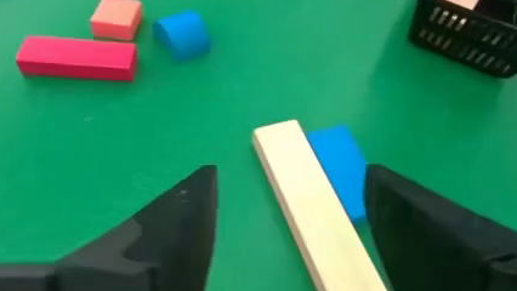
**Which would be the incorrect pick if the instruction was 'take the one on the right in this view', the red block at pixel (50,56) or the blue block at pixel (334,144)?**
The red block.

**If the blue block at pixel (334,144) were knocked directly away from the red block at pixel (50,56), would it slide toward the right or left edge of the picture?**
Right.

